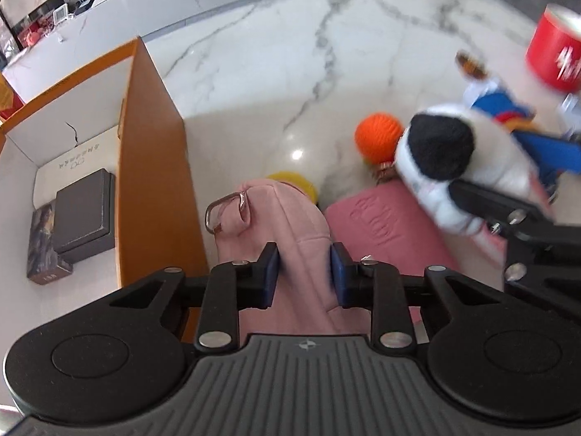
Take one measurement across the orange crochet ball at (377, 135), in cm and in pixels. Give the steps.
Actual size ≈ 4.4 cm
Endpoints: (367, 164), (386, 113)
Apparent size = √((386 − 367)² + (164 − 113)²) = 54 px
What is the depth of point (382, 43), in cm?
37.4
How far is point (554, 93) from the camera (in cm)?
29.3
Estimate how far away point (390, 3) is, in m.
0.447
